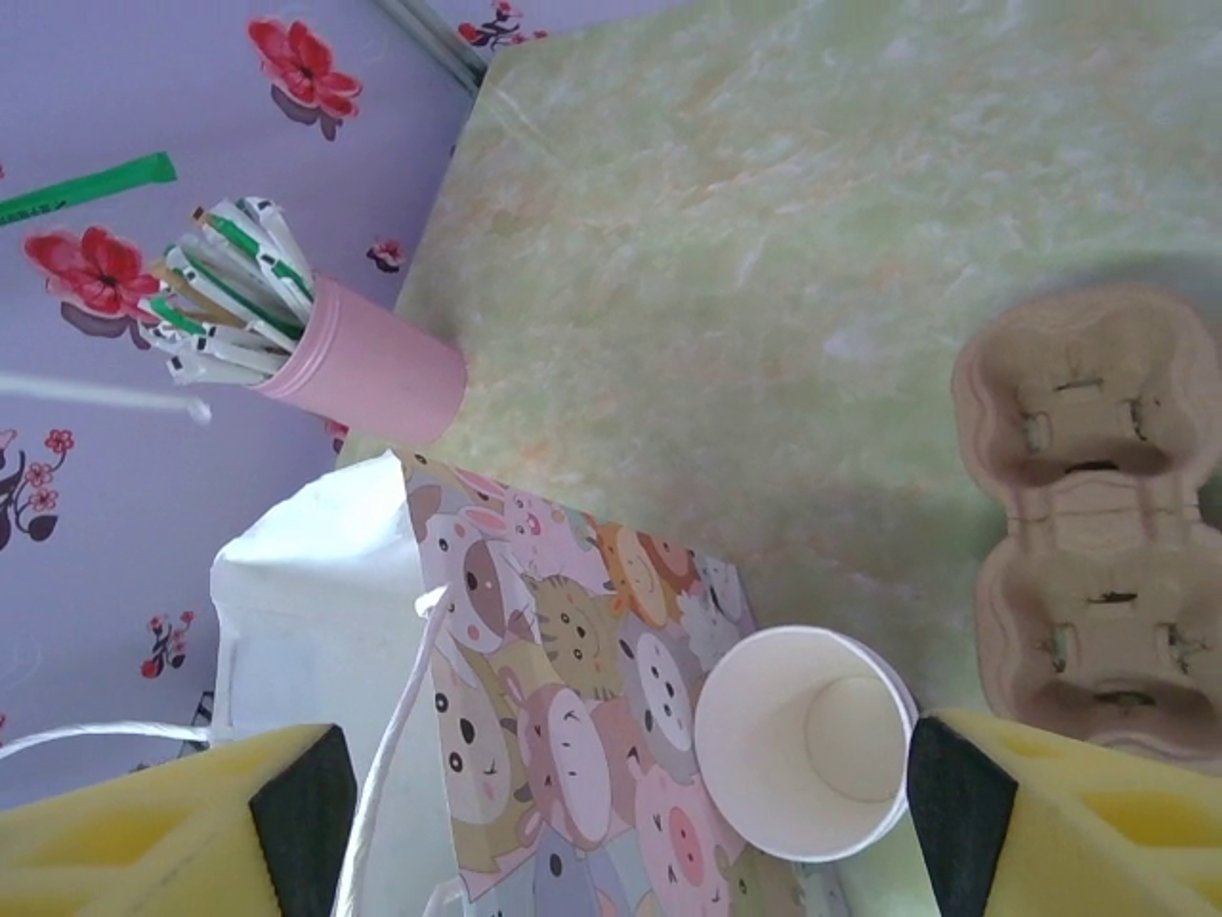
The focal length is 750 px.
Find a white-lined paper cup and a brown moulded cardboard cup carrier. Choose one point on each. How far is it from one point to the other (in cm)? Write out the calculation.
White-lined paper cup: pixel (804, 717), depth ≈ 38.9 cm
Brown moulded cardboard cup carrier: pixel (1089, 392), depth ≈ 37.1 cm
Gap in the image plane ≈ 21.9 cm
Depth gap = 38.9 − 37.1 = 1.8 cm
Total distance = √(gap in the image plane² + depth gap²) = √(21.9² + 1.8²) = 22.0 cm
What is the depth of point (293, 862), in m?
0.079
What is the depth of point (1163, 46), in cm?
41.2
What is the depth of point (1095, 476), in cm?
32.7
